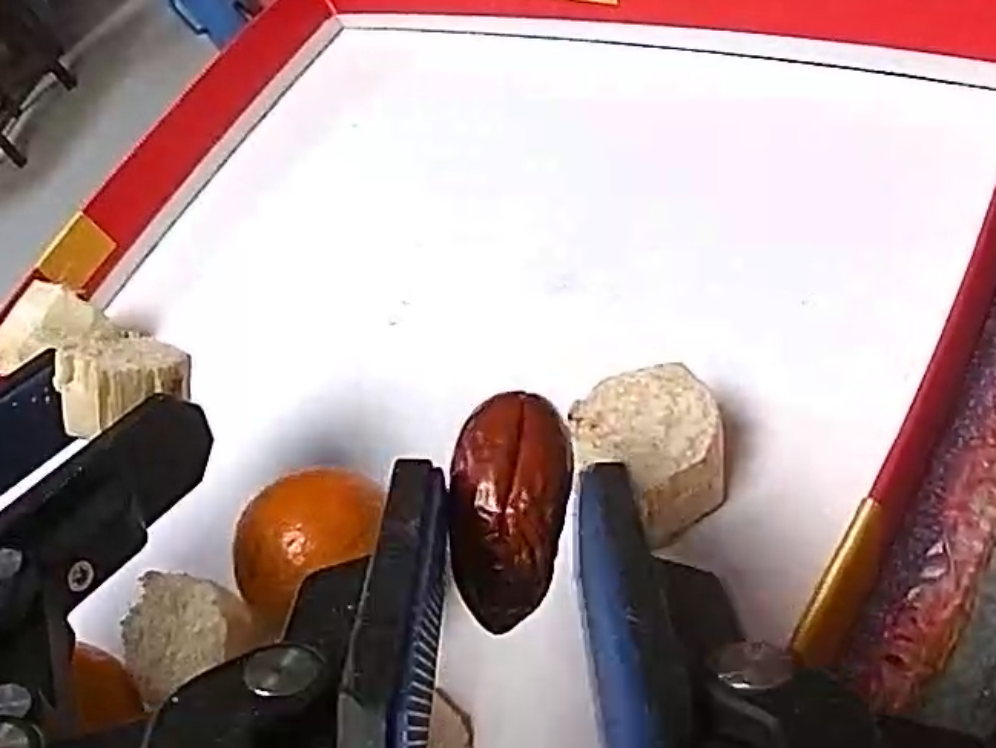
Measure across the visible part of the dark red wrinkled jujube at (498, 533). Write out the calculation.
True span ≈ 3.2 cm
Edge pixels: (480, 626), (526, 392)
Apparent span = √((526 - 480)² + (626 - 392)²) = 238 px
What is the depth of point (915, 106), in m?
0.201
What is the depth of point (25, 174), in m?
2.663
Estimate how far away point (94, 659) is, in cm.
16.3
